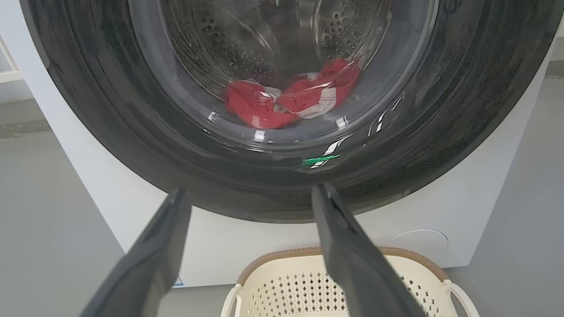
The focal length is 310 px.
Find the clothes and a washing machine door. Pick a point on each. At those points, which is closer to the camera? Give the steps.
Clothes: at (294, 98), depth ≈ 41.2 cm
Washing machine door: at (490, 76), depth ≈ 27.7 cm
Depths: 27.7 < 41.2
Closer: washing machine door
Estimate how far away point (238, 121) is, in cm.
38.5
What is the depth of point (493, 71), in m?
0.274
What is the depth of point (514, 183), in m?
0.659
